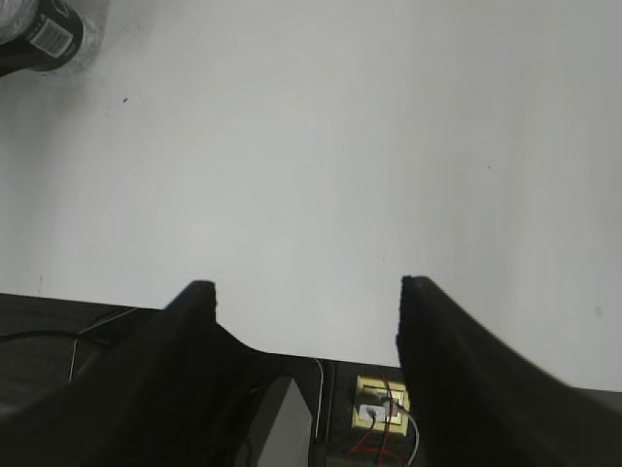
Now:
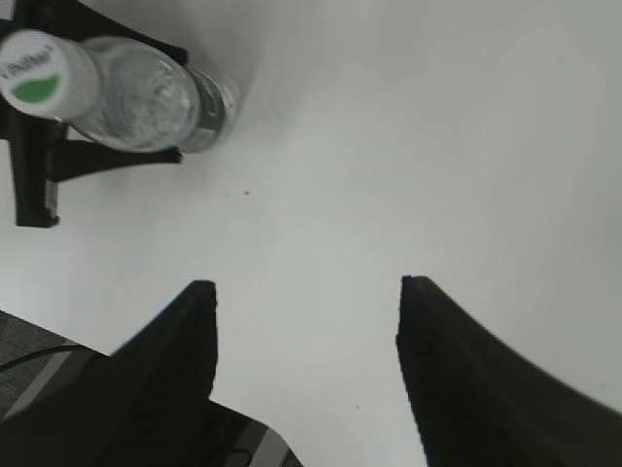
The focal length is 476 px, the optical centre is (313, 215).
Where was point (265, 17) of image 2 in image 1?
out of view
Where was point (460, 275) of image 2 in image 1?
[329, 109]
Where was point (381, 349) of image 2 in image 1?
[282, 204]
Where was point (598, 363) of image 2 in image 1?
[478, 146]
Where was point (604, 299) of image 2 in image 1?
[461, 86]
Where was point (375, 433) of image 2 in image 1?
[302, 288]
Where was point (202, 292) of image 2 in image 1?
on the gripper
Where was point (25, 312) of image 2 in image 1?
out of view
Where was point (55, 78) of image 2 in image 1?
out of view
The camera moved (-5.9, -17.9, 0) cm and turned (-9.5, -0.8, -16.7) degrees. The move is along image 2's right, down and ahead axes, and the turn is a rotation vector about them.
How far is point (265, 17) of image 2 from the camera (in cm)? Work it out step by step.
Same point in image 1: out of view, so can't triangulate
Depth by eye ≈ 34.6 cm
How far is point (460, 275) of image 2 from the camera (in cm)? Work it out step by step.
Same point in image 1: (329, 109)
Lens distortion: small
With the camera's turn undone = (329, 109) rotated by (9.5, 0.8, 16.7) degrees = (380, 34)
Parallax in y = 34 - 275 = -241 px
Pixels from centre = 34 - 215 = -181 px
Depth = (focal length * move down - pixels from centre * move ahead) / parallax = (476 * (-17.9) - (-181) * 0) / (-241) = (-8520.4 - 0) / (-241) = -8520.4 / (-241) = 35.4 cm
